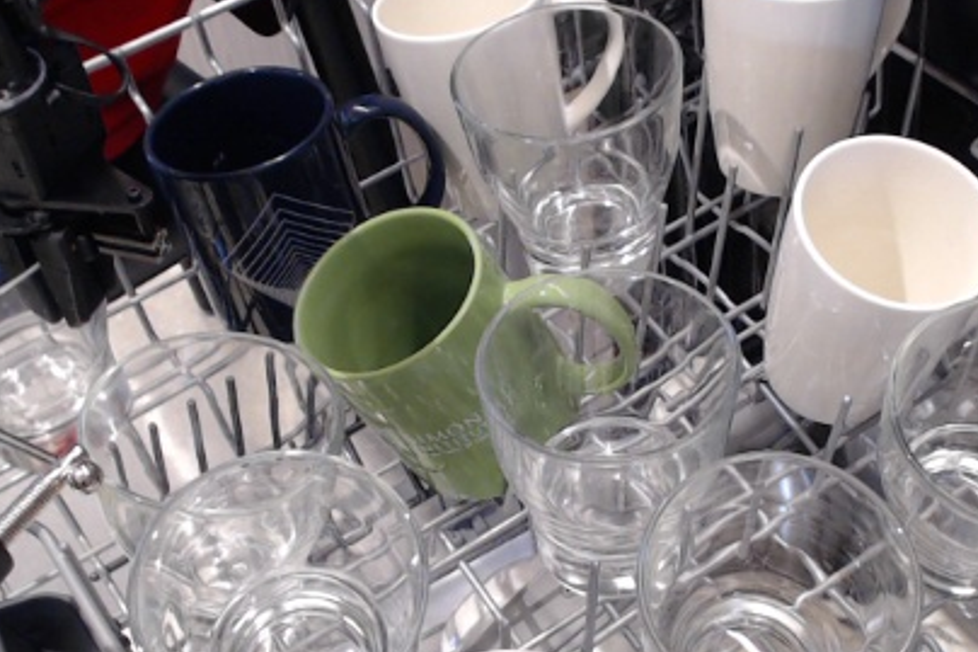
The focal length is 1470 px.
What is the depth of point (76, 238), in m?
0.59
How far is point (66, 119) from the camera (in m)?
0.57
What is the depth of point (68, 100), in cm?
56.9
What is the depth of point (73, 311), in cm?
61.0
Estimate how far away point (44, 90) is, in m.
0.55
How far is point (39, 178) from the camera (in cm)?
56.6
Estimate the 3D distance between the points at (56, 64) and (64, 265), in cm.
7.9
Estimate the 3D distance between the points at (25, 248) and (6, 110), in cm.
7.9
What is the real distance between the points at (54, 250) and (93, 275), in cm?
3.6
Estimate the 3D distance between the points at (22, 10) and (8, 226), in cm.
10.4
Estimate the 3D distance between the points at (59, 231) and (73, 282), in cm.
2.2
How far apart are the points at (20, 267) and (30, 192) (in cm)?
4.8
